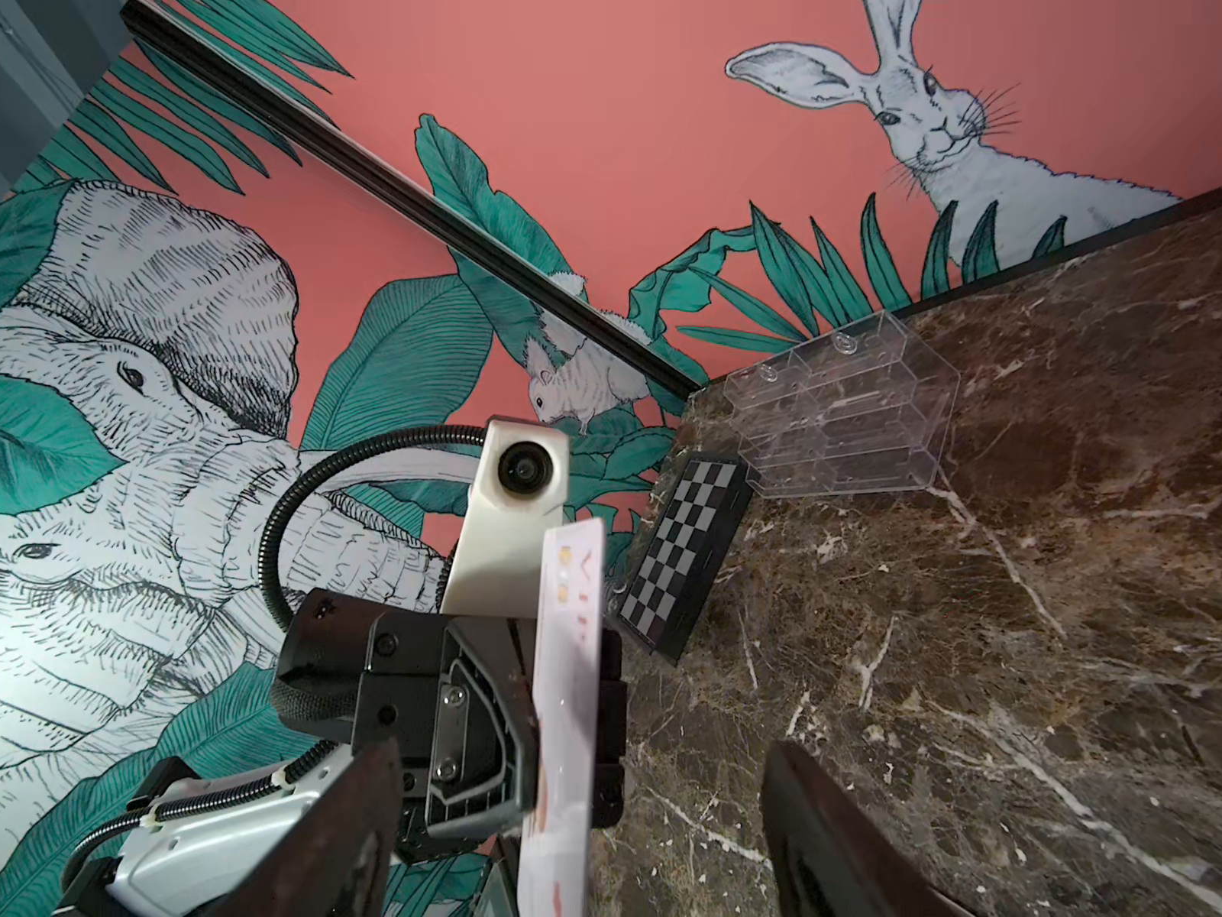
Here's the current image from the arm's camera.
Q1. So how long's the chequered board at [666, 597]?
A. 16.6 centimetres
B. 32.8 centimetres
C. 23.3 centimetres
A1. C.

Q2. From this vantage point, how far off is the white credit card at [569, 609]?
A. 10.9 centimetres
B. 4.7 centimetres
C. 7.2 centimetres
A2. A.

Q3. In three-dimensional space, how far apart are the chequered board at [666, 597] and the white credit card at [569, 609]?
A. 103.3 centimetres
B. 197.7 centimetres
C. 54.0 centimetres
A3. C.

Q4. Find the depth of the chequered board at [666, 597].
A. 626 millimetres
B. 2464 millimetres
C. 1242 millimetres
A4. A.

